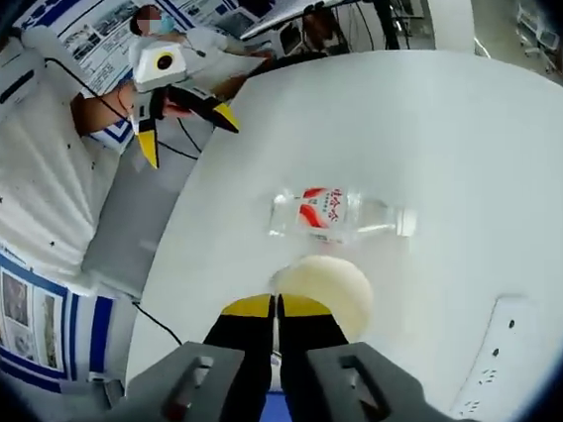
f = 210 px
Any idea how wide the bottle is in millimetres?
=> 51
